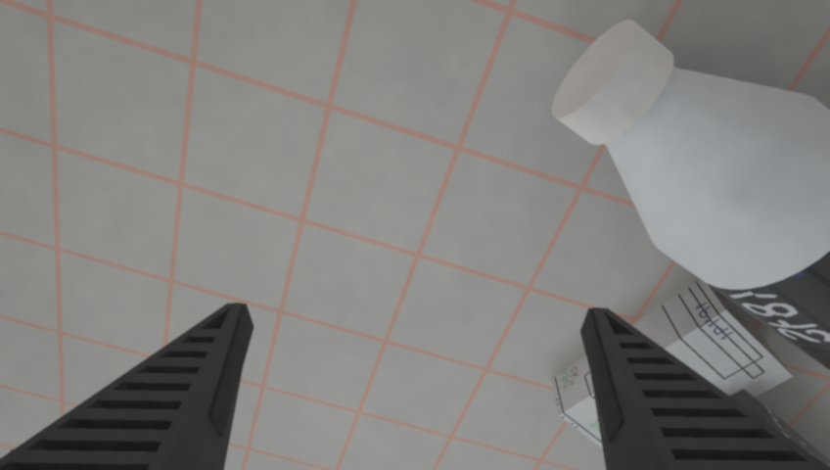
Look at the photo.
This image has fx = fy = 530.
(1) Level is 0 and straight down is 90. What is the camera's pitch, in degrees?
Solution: Approximately 60 deg.
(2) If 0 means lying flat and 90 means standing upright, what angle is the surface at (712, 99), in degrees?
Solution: Approximately 52 deg.
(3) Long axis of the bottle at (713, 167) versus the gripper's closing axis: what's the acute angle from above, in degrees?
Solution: Approximately 34 deg.
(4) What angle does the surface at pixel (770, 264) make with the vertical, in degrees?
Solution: Approximately 72 deg.
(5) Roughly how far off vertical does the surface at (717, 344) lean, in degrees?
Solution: Approximately 90 deg.
